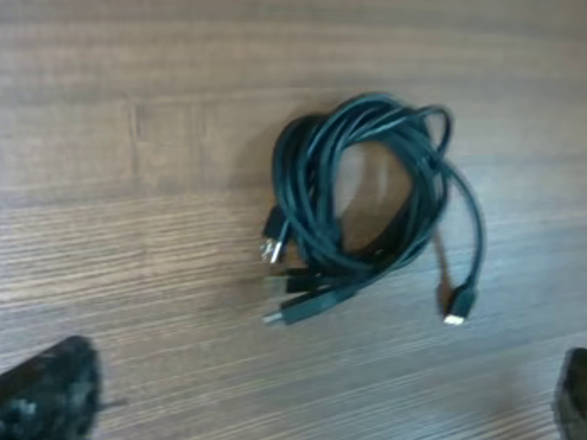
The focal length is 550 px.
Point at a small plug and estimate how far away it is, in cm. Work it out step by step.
Position in the image: (461, 302)
Edge pixels: (450, 324), (469, 286)
Apparent size = √((469 − 450)² + (324 − 286)²) = 42 px
Physical size ≈ 2.8 cm
Distance from the camera = focal length × physical size ÷ apparent size = 550 × 2.8 ÷ 42 = 36.7 cm
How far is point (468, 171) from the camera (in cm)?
39.1
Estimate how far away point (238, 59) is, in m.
0.327
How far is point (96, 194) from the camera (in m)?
0.287
